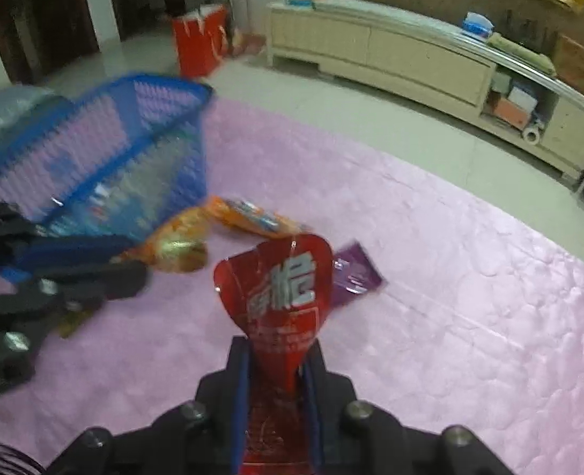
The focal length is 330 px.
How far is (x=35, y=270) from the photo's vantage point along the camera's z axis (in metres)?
0.11

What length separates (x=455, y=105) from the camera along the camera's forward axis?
4.204ft

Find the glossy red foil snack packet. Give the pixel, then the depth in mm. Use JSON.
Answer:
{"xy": [279, 290], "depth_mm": 99}

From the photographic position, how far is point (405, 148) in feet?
3.88

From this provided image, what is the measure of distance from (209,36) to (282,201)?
5.169ft

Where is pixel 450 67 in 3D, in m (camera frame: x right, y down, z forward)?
(0.694, -0.747, 1.171)

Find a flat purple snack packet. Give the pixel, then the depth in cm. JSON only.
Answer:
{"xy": [354, 271], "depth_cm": 30.1}

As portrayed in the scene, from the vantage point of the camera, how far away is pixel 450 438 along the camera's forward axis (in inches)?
2.48

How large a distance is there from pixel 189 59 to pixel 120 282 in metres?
1.75

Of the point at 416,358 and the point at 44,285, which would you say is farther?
the point at 416,358

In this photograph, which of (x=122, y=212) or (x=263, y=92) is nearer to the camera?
(x=122, y=212)

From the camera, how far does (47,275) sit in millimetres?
103

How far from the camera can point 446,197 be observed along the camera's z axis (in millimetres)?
380

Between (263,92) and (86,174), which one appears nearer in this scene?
(86,174)

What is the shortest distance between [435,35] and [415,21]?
4.42 inches

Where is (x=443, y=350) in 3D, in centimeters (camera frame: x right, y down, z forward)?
(13.6, 9.7, 25.7)

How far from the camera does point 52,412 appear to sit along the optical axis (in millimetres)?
202

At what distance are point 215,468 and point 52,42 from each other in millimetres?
3827

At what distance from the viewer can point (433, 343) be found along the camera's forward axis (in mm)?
261
